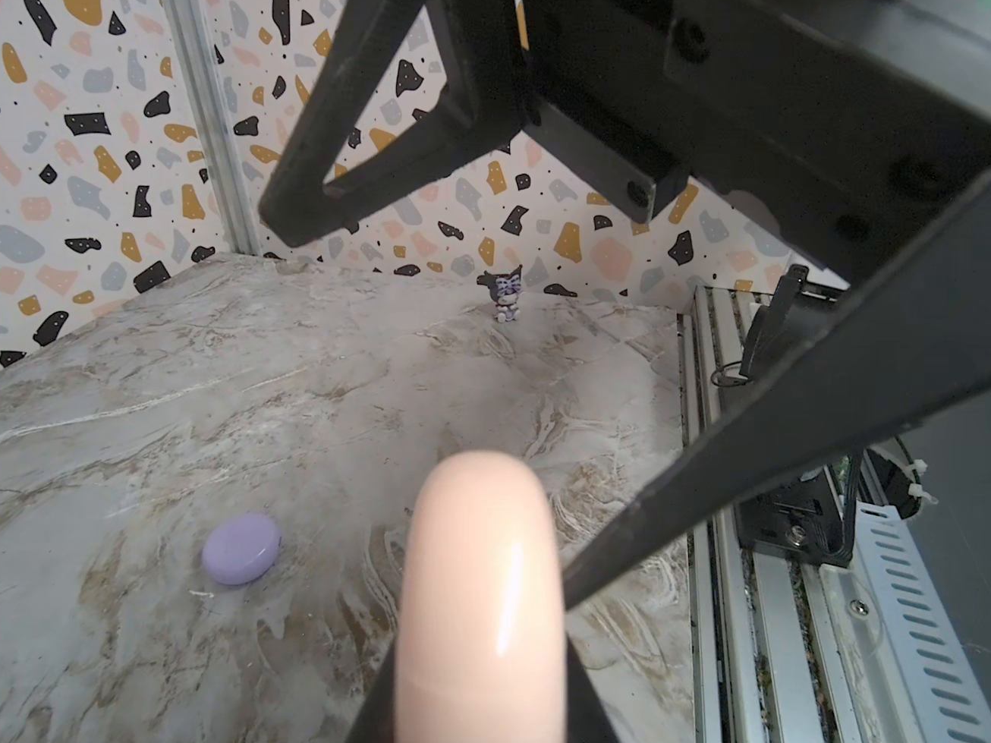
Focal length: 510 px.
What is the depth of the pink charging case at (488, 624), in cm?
6.5
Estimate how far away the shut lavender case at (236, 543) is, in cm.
36.9
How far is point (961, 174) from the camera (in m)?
0.07
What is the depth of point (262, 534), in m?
0.35
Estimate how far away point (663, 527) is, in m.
0.07
